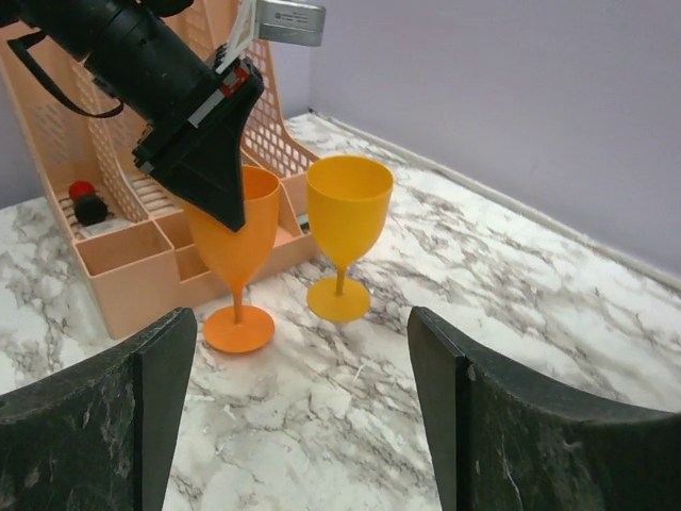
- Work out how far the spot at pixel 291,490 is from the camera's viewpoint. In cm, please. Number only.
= 37.1
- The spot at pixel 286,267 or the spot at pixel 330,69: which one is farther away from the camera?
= spot at pixel 330,69
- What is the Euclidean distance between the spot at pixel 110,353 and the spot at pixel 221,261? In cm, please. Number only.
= 30.1
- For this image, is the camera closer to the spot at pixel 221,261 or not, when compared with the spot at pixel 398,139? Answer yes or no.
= Yes
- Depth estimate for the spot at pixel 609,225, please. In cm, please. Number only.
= 67.8
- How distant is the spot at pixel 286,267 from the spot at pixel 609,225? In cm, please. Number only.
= 46.8
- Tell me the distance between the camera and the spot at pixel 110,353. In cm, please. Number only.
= 10.2
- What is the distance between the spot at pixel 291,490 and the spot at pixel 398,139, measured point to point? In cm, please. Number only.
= 68.1
